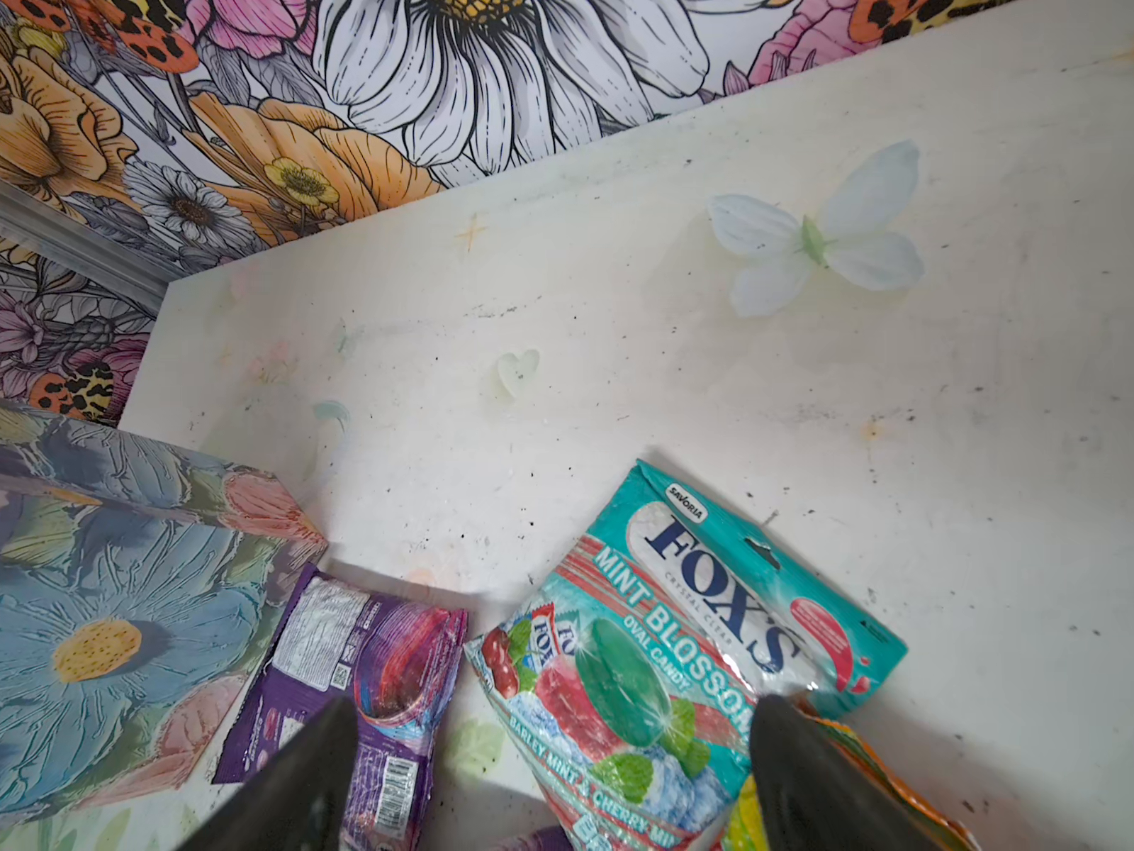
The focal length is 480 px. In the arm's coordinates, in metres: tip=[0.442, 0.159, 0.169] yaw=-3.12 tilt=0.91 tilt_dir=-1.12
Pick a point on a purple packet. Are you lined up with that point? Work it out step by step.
Purple packet: pixel (371, 648)
Going straight down, the gripper lands at: (692, 672)
Offset right in the picture: about -0.189 m
Offset up in the picture: about 0.007 m
Picture right, in the arm's axes = (cos(yaw), sin(yaw)) = (cos(-3.12), sin(-3.12)) = (-1.000, -0.022)
Picture up, in the arm's axes = (-sin(yaw), cos(yaw)) = (0.022, -1.000)
Move = offset right * picture right + offset up * picture up = -0.189 * (-1.000, -0.022) + 0.007 * (0.022, -1.000) = (0.189, -0.003) m
Goal = tip + move = (0.442, 0.159) + (0.189, -0.003) = (0.631, 0.156) m
Distance to move = sqrt(0.189^2 + (-0.003)^2) = 0.189 m
Lined up (within 0.02 m)? 0.189 >= 0.02, so no
